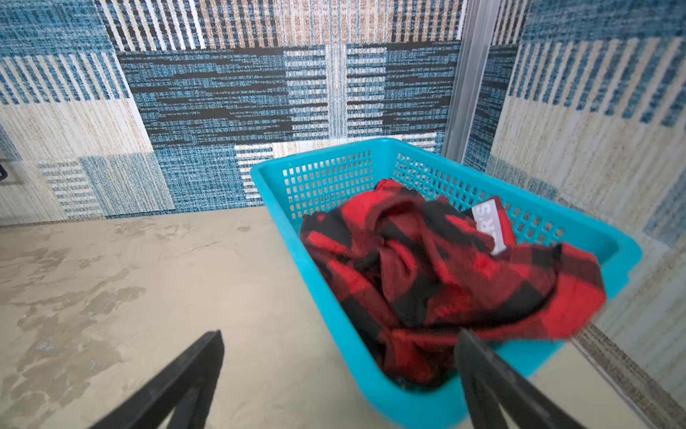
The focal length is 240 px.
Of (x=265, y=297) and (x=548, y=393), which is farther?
(x=265, y=297)

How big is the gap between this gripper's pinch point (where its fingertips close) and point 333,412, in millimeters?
145

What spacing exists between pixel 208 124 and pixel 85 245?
0.264m

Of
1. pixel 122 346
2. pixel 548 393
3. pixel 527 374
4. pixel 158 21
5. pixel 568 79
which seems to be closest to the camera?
pixel 527 374

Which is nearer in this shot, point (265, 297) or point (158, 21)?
point (265, 297)

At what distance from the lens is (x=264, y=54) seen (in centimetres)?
39.0

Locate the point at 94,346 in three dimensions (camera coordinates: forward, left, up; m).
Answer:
(0.248, 0.252, -0.130)

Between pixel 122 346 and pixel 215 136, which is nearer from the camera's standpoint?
pixel 122 346

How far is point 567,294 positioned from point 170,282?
392 mm

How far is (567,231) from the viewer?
23.4 cm

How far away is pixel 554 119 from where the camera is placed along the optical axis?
0.958 ft

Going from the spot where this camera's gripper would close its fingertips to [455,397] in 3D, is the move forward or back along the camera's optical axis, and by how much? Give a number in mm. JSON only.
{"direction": "forward", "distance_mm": 21}

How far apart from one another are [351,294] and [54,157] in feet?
1.899

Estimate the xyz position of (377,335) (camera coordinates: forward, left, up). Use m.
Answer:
(0.171, -0.028, -0.082)

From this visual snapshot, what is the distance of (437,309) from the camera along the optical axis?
157 mm

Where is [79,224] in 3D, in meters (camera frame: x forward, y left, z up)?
(0.436, 0.470, -0.022)

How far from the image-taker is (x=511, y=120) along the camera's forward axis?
14.05 inches

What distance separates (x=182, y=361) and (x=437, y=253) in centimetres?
13.5

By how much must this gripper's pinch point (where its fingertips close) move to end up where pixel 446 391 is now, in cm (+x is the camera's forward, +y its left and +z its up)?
(2.2, -5.3, -3.1)

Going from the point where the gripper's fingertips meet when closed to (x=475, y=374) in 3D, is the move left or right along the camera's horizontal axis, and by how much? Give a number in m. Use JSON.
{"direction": "right", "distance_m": 0.048}

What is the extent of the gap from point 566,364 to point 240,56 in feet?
1.792

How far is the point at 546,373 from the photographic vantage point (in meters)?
0.218

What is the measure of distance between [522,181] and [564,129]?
81 millimetres

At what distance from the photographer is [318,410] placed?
0.649 ft

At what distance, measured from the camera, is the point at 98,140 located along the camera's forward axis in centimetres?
41.9

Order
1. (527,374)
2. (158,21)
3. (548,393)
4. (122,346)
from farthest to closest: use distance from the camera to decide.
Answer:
1. (158,21)
2. (122,346)
3. (548,393)
4. (527,374)

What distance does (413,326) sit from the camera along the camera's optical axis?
16.3 cm
